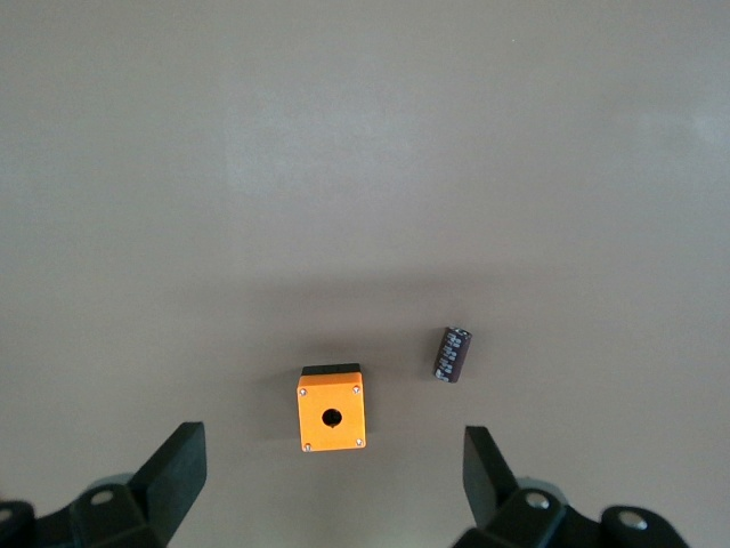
Along the viewing direction, how far away is the spot at pixel (x=128, y=174)?
A. 0.80 m B. 0.49 m C. 0.30 m D. 0.19 m
B
Guess how far the spot at pixel (x=10, y=174) is from the lens.
A. 0.26 m B. 0.49 m
B
The spot at pixel (x=181, y=67) — depth?
A. 0.48 m B. 0.28 m C. 0.16 m D. 0.82 m
A
Tell me how far it is between the spot at pixel (x=187, y=336) and the spot at pixel (x=10, y=174).
A. 0.13 m B. 0.53 m C. 0.26 m
C
